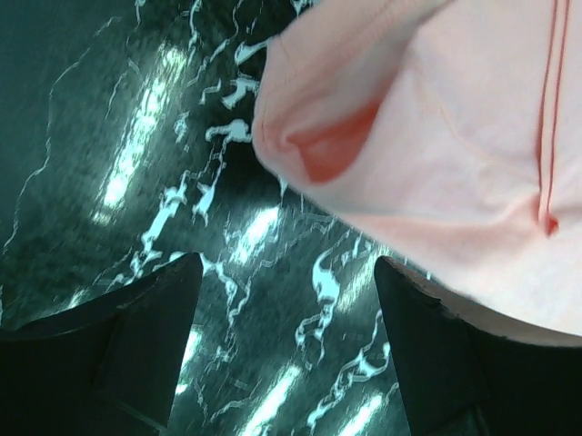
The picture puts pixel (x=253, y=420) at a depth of twenty-five centimetres.
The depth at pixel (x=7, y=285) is nineteen centimetres.
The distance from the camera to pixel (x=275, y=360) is twenty-three centimetres.
